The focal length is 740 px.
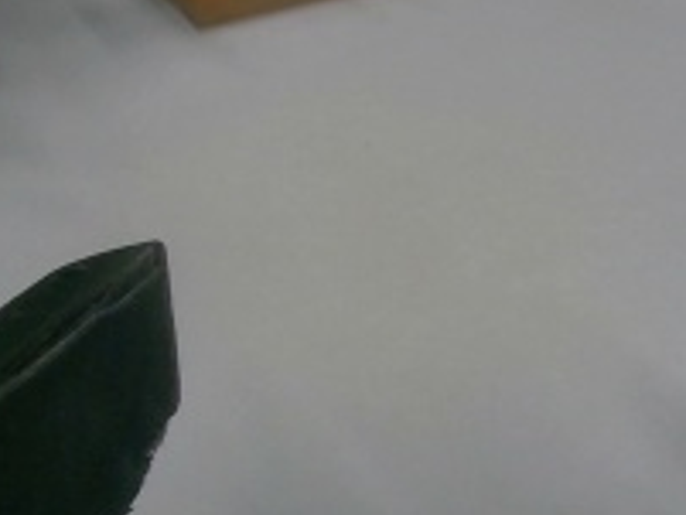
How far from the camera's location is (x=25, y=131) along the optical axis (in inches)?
11.29

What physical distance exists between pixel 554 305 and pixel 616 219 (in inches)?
1.82

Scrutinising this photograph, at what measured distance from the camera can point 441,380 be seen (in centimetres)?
19.0

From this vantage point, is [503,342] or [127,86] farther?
[127,86]

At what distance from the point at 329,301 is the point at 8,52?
20.6cm

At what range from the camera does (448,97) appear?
11.53 inches

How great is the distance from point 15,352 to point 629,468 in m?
0.142

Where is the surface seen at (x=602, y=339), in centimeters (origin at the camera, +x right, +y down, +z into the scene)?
(7.1, 2.3, 19.5)

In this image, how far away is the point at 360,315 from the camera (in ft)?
0.684

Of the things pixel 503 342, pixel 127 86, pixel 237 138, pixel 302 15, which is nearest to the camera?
pixel 503 342

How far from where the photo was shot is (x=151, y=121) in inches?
11.36

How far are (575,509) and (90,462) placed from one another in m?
0.120

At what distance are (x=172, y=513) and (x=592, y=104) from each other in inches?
8.37

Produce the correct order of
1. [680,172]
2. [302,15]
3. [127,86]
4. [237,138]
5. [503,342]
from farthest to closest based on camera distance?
[302,15] > [127,86] > [237,138] > [680,172] > [503,342]

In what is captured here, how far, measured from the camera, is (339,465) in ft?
0.572

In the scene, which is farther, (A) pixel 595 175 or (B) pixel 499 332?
(A) pixel 595 175

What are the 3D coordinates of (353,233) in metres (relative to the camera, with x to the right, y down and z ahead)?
(0.004, -0.008, 0.234)

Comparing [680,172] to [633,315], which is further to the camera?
[680,172]

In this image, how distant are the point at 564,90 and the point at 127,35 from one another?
19.4cm

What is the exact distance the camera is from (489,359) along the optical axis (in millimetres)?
193

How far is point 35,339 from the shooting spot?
0.070m

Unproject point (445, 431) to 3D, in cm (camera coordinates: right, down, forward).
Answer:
(2.5, 4.2, 17.8)

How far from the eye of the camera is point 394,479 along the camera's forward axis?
0.170 metres
